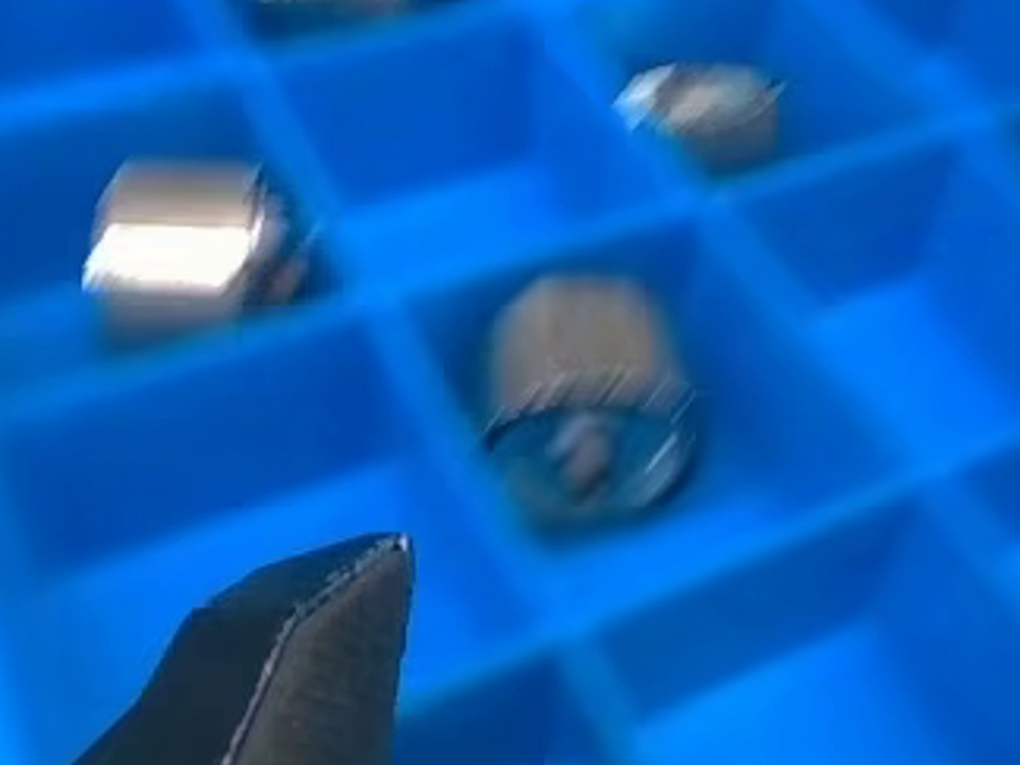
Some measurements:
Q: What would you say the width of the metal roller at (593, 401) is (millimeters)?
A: 28
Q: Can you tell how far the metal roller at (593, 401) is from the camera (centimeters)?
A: 16.8
